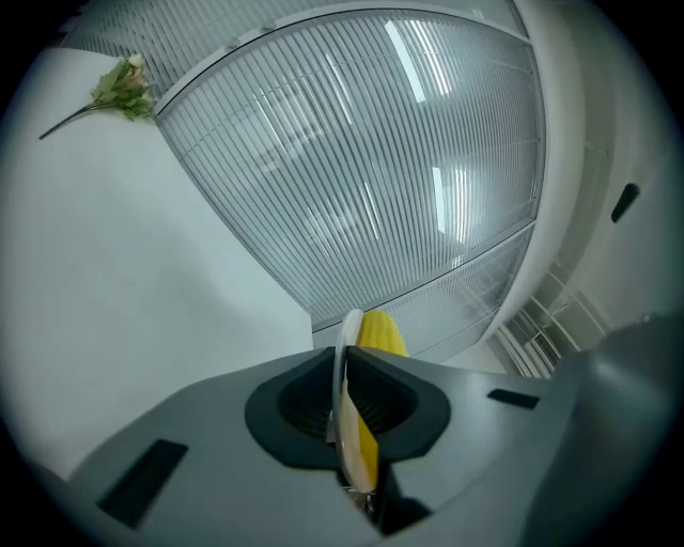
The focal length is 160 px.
How far away from the viewer does the spot at pixel 463,350 sit? Report lengths in mm. No need to be exact. Return JSON. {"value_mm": 2313}
How far is the spot at pixel 275,208 located from the spot at pixel 389,282? Report lengths in mm. No need to be exact. Return JSON. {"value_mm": 594}
What distance separates the spot at pixel 389,282 from the camera? Report lengths in mm. No need to be exact. Return JSON. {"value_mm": 773}
Of the spot at pixel 442,154 and the spot at pixel 393,275, which sits deeper in the scene? Return JSON. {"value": "spot at pixel 393,275"}
The spot at pixel 275,208 — depth? Report lengths in mm. No need to be exact. Return JSON. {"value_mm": 469}
Could you work out the distance between the spot at pixel 260,240 and the spot at pixel 442,154? Report lengths in mm. No need to be exact. Return JSON. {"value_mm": 715}
